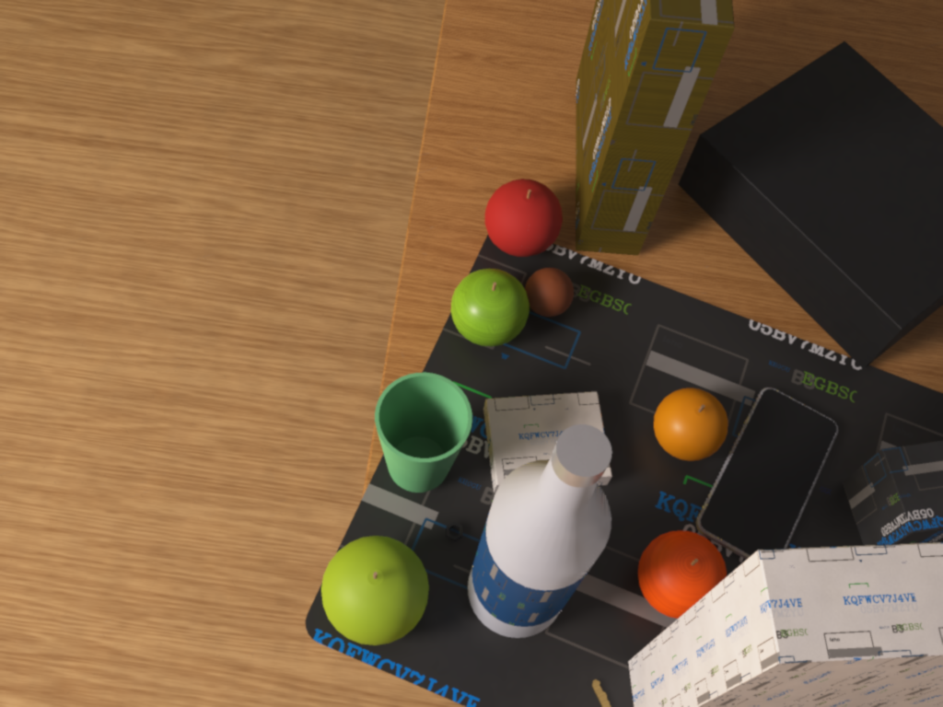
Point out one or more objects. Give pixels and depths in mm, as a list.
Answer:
- box (639, 110): 800 mm
- cup (422, 429): 870 mm

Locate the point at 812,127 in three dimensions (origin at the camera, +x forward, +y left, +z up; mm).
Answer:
(966, -310, 205)

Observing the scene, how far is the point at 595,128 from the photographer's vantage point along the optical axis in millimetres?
919

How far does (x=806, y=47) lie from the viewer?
1117mm

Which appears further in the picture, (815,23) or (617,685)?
(815,23)

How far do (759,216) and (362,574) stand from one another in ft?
1.560

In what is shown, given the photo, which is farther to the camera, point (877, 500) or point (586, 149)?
point (586, 149)

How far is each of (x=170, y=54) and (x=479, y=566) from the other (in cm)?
160.4

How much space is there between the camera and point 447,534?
2.765ft

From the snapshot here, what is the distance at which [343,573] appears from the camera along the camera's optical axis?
2.498 feet

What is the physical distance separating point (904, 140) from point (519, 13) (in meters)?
0.403

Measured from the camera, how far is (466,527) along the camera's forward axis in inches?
33.61

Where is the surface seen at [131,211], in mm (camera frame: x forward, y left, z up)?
(1890, 604, 253)

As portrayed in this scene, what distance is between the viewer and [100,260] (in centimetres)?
184.1

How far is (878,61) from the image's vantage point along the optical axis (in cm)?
111.6

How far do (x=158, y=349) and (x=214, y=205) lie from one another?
0.973ft

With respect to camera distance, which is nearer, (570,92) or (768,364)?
(768,364)

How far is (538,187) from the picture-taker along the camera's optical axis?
93.2 cm
